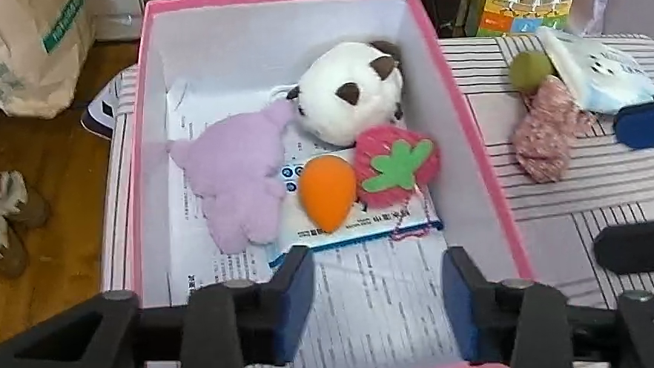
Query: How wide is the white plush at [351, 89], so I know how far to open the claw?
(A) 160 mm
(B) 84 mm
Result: (B) 84 mm
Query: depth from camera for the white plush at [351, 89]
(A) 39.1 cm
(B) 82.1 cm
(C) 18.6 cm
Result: (A) 39.1 cm
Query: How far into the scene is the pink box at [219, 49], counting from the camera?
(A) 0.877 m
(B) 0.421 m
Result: (B) 0.421 m
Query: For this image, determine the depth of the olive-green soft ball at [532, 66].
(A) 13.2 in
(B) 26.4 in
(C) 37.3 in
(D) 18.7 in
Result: (D) 18.7 in
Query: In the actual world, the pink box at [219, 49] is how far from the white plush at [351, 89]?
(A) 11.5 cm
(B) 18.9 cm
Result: (A) 11.5 cm
